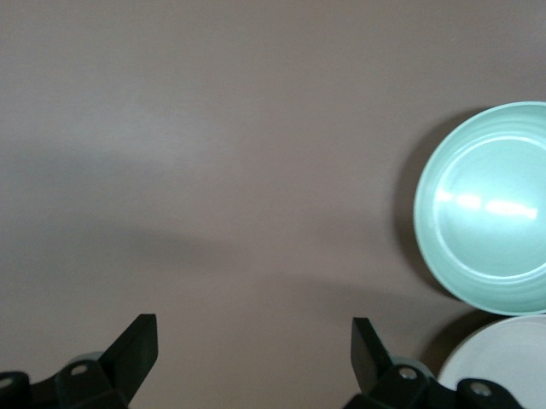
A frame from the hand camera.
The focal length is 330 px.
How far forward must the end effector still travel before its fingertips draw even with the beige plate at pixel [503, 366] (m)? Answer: Something like 0.159 meters.
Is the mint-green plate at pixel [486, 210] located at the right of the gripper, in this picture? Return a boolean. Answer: true
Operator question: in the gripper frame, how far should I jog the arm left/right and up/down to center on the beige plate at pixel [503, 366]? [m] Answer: Aligning the claw with the beige plate at pixel [503, 366] in the gripper frame takes 0.241 meters right and 0.113 meters down.
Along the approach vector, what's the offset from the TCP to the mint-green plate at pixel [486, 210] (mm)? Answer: Approx. 163 millimeters.
